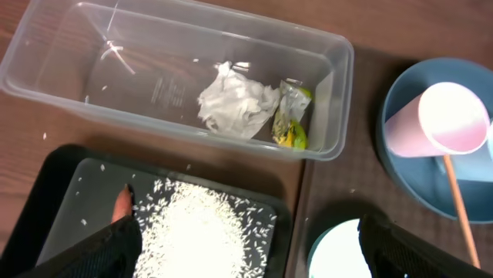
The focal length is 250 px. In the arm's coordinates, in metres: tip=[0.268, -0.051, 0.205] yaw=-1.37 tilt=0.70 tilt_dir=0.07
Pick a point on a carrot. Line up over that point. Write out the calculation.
Carrot: at (122, 205)
Going straight down, the gripper lands at: (228, 209)
Error right in the image ≈ -0.118 m
Error up in the image ≈ 0.005 m
Image right, in the arm's axes = (cos(yaw), sin(yaw)) = (cos(-1.37), sin(-1.37)) = (0.199, -0.980)
Image up, in the arm's axes = (-sin(yaw), cos(yaw)) = (0.980, 0.199)
Move = error right × image right + error up × image up = -0.118 × (0.199, -0.980) + 0.005 × (0.980, 0.199) = (-0.019, 0.117) m
Target = tip + move = (0.268, -0.051) + (-0.019, 0.117) = (0.249, 0.066) m
Distance to move = √((-0.019)² + 0.117²) = 0.119 m
Lined up already (within 0.02 m)? 0.119 ≥ 0.02, so no
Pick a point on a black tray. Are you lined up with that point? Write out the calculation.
Black tray: at (68, 177)
Going straight down, the gripper lands at: (228, 209)
Error right in the image ≈ -0.188 m
Error up in the image ≈ 0.034 m
Image right, in the arm's axes = (cos(yaw), sin(yaw)) = (cos(-1.37), sin(-1.37)) = (0.199, -0.980)
Image up, in the arm's axes = (-sin(yaw), cos(yaw)) = (0.980, 0.199)
Move = error right × image right + error up × image up = -0.188 × (0.199, -0.980) + 0.034 × (0.980, 0.199) = (-0.004, 0.191) m
Target = tip + move = (0.268, -0.051) + (-0.004, 0.191) = (0.264, 0.140) m
Distance to move = √((-0.004)² + 0.191²) = 0.191 m
Lined up (within 0.02 m)? 0.191 ≥ 0.02, so no
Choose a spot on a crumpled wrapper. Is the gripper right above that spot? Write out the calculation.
Crumpled wrapper: at (239, 104)
Going straight down, the gripper lands at: (228, 209)
Error right in the image ≈ 0.006 m
Error up in the image ≈ 0.104 m
Image right, in the arm's axes = (cos(yaw), sin(yaw)) = (cos(-1.37), sin(-1.37)) = (0.199, -0.980)
Image up, in the arm's axes = (-sin(yaw), cos(yaw)) = (0.980, 0.199)
Move = error right × image right + error up × image up = 0.006 × (0.199, -0.980) + 0.104 × (0.980, 0.199) = (0.103, 0.015) m
Target = tip + move = (0.268, -0.051) + (0.103, 0.015) = (0.371, -0.036) m
Distance to move = √(0.103² + 0.015²) = 0.104 m
Lined up (within 0.02 m)? 0.104 ≥ 0.02, so no
